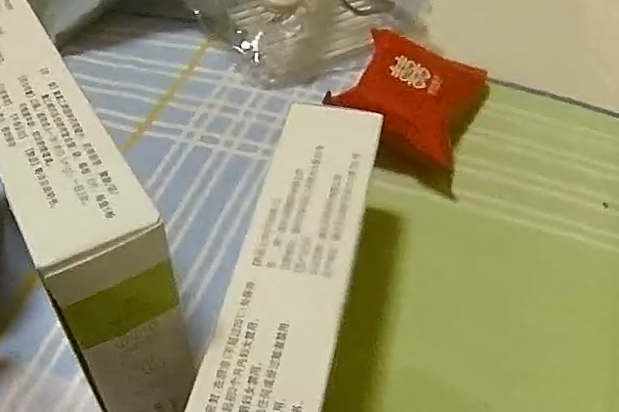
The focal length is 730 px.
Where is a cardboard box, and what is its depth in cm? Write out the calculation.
Location: (88, 222)
Edges: (20, 230), (137, 179)
Size in the image = sqrt((137 - 20)**2 + (230 - 179)**2) = 128 px
Actual size ~ 2.4 cm
Depth = focal length * actual size / size in the image = 730 * 2.4 / 128 = 13.7 cm
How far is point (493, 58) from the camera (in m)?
0.281
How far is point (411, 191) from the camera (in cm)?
23.5
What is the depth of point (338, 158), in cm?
17.0
